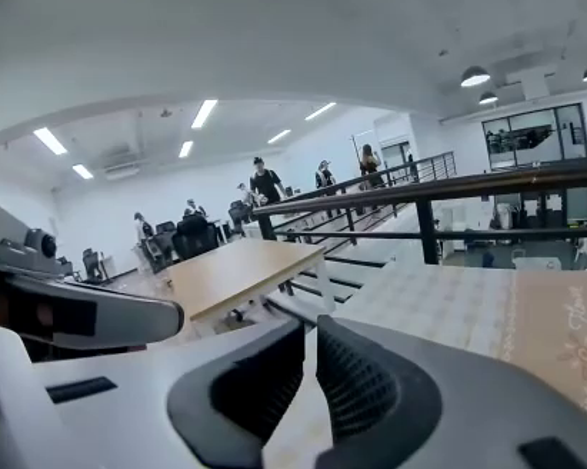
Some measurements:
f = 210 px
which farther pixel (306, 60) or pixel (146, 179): pixel (146, 179)
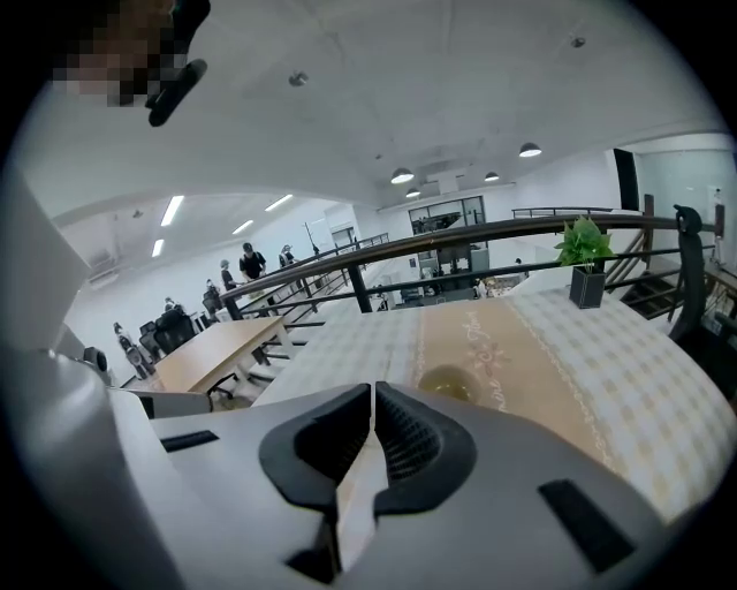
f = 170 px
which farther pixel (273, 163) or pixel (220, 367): pixel (273, 163)
